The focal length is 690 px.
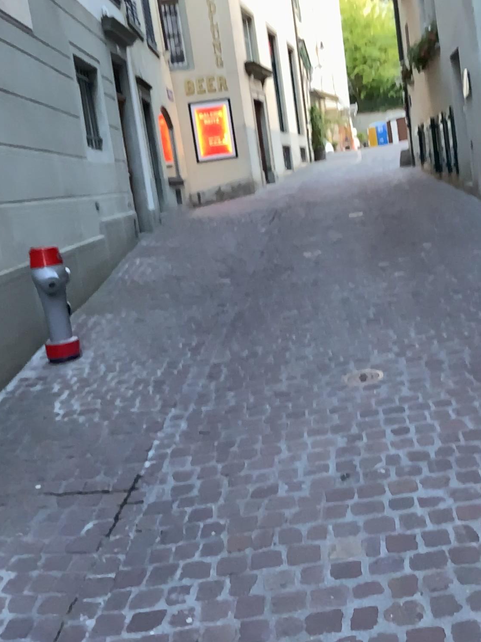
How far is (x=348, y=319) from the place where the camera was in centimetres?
451

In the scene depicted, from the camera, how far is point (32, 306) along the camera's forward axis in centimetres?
486

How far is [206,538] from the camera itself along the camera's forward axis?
2.38 m

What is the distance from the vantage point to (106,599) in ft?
7.17

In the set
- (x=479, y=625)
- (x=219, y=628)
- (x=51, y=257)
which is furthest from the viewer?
(x=51, y=257)

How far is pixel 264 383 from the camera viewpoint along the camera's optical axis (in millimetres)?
3681

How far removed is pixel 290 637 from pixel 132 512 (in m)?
0.98

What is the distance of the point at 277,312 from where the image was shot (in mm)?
4850

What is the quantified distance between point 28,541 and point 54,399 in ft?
4.90

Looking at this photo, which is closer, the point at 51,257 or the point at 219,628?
the point at 219,628

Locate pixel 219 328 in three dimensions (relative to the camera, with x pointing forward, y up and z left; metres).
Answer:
(4.72, -0.05, 0.14)

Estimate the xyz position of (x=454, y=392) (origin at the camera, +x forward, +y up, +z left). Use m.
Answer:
(3.12, -0.32, -0.97)

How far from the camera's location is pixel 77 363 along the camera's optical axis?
4.49 meters

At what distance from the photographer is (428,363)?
3522 millimetres

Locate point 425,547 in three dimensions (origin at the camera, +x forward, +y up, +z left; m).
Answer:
(2.07, -0.67, -0.55)

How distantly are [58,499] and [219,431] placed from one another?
771mm

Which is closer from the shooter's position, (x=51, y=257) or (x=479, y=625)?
(x=479, y=625)

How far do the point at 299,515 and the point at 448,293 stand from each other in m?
2.55

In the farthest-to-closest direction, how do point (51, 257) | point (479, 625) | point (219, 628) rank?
point (51, 257) > point (219, 628) > point (479, 625)

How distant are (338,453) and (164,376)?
5.10ft

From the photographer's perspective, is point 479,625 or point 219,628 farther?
point 219,628

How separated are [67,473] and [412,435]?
4.90 feet

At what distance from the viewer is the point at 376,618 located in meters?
1.83
